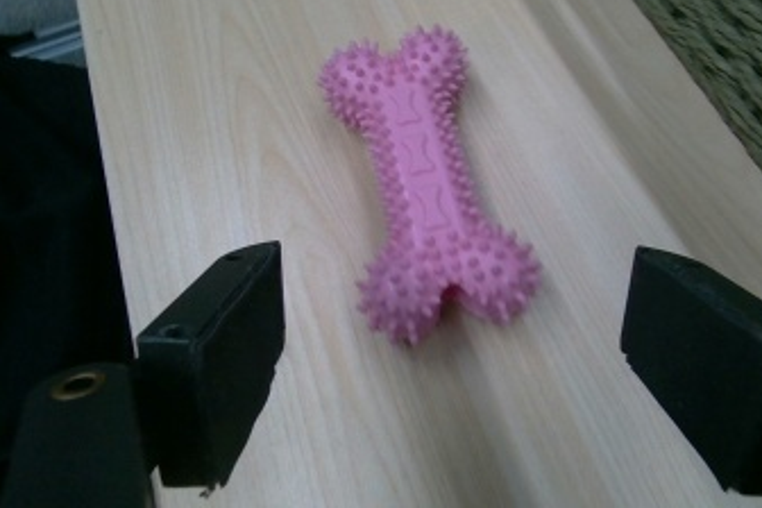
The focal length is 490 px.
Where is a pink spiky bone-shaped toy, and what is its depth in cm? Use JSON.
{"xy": [450, 257], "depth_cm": 15.4}
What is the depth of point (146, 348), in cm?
6.3
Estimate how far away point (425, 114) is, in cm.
17.6
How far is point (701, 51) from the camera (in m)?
0.19
